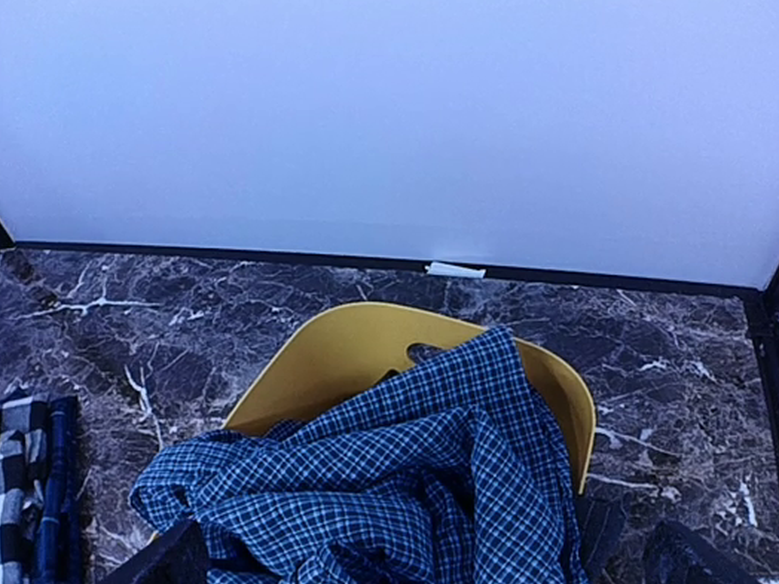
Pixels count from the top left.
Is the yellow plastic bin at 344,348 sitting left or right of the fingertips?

left

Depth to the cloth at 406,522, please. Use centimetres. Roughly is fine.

20cm

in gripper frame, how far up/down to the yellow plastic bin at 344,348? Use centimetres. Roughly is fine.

down 10cm

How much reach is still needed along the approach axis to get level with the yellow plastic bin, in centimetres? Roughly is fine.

25cm

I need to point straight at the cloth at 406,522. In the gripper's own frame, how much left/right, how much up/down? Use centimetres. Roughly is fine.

left 1cm and down 9cm

